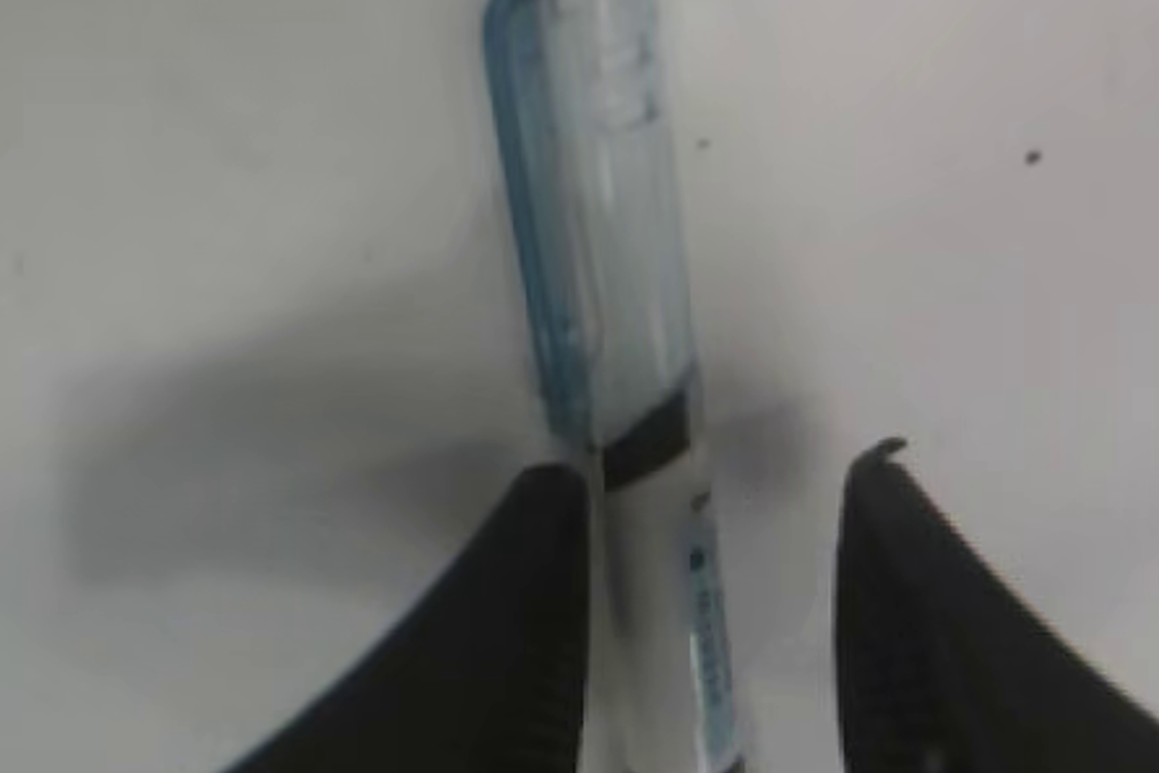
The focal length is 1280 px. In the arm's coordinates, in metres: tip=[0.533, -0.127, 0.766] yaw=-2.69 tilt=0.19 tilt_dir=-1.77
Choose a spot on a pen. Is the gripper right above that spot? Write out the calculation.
Pen: at (571, 14)
Spot straight below the gripper: (715, 558)
Gap right in the picture ~ -0.012 m
Gap up in the picture ~ 0.050 m
Picture right, in the arm's axes = (cos(yaw), sin(yaw)) = (cos(-2.69), sin(-2.69)) = (-0.900, -0.436)
Picture up, in the arm's axes = (-sin(yaw), cos(yaw)) = (0.436, -0.900)
Move = gap right * picture right + gap up * picture up = -0.012 * (-0.900, -0.436) + 0.050 * (0.436, -0.900) = (0.033, -0.040) m
Target = tip + move = (0.533, -0.127) + (0.033, -0.040) = (0.566, -0.167) m
Length of the move = sqrt(0.033**2 + (-0.040)**2) = 0.052 m
Lined up (within 0.02 m)? 0.052 >= 0.02, so no
